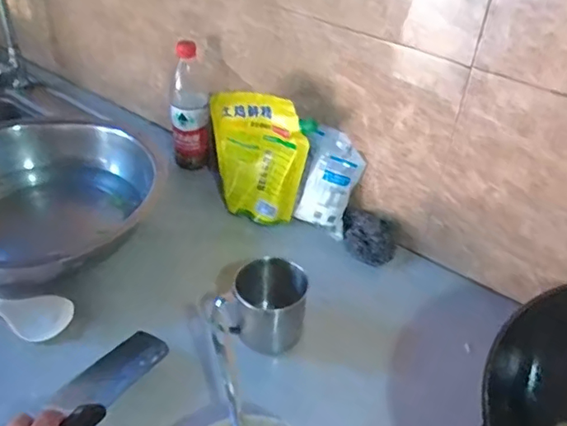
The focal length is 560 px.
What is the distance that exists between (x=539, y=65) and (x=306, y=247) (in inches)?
16.63

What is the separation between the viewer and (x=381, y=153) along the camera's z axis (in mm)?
806

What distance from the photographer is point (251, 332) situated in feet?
2.249

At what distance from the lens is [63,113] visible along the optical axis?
1.317 metres

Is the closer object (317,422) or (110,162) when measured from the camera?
(317,422)

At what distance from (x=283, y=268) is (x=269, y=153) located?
23.5cm

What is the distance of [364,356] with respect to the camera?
69.9 centimetres

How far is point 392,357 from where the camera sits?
27.44 inches

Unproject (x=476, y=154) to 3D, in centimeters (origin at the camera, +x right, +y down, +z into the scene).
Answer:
(24.8, -7.5, 71.1)

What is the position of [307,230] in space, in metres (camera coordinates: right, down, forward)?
(0.039, 0.028, 0.886)

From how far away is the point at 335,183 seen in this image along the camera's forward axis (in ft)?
2.758

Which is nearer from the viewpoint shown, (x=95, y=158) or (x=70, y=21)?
(x=95, y=158)

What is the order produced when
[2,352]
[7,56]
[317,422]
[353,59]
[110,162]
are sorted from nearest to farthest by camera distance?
1. [317,422]
2. [2,352]
3. [353,59]
4. [110,162]
5. [7,56]

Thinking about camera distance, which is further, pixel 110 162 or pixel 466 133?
pixel 110 162

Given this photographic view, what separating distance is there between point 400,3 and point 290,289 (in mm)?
376

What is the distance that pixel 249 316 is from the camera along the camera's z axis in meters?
0.679

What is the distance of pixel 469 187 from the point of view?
29.13 inches

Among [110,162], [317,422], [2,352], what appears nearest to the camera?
[317,422]

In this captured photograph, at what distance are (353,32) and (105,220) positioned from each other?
1.841 ft

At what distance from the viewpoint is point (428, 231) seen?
2.693 feet

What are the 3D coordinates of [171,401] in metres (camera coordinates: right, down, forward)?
(-0.125, 0.209, 0.623)

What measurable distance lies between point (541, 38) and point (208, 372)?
53.1cm

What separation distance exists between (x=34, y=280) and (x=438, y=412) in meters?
0.572
